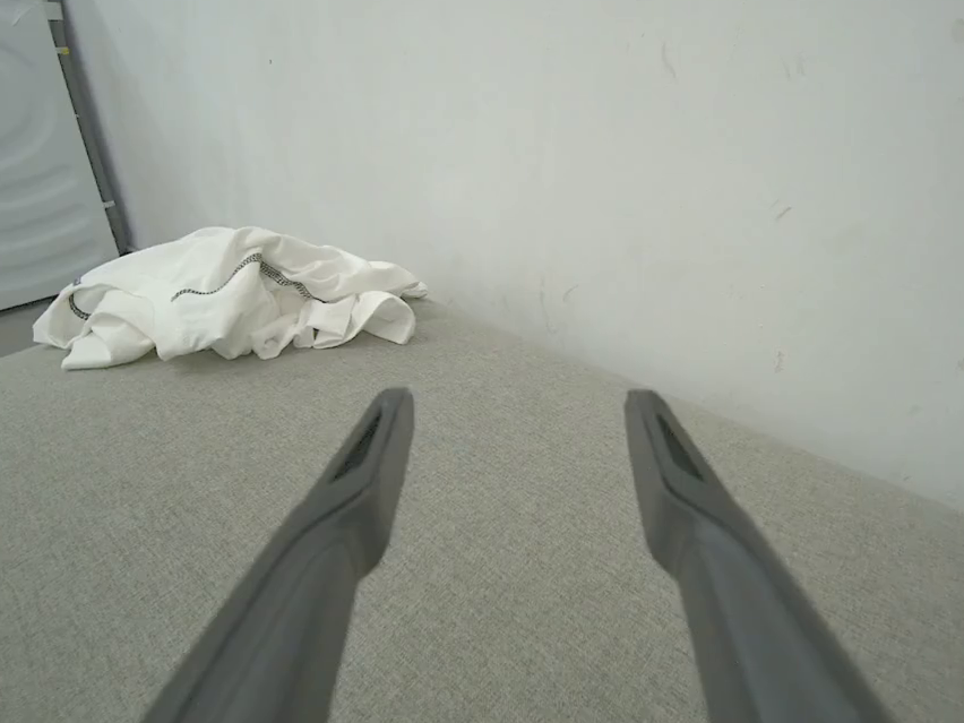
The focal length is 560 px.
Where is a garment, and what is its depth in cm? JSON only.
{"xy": [225, 294], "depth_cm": 40.4}
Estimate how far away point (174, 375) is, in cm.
40.2
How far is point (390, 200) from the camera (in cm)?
75.0
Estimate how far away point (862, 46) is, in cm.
36.0
